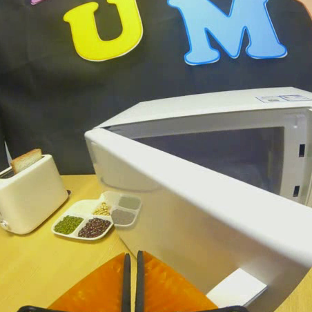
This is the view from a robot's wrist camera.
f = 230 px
As the crow flies, pixel column 289, row 142 to the divided tray at pixel column 97, row 217 is 429 millimetres.
As the crow flies, the white toaster at pixel column 25, row 196 to pixel column 70, row 192 is 208 millimetres.
As the crow flies, pixel column 25, row 221 to pixel column 154, row 276 is 478 millimetres.
As the crow flies, pixel column 167, row 68 to pixel column 306, row 161 is 555 millimetres.
Of pixel column 167, row 68 and the white toaster at pixel column 25, row 196, the more remote from the camera is pixel column 167, row 68.
From where the picture was taken, pixel column 48, row 122 is about 799 millimetres away.
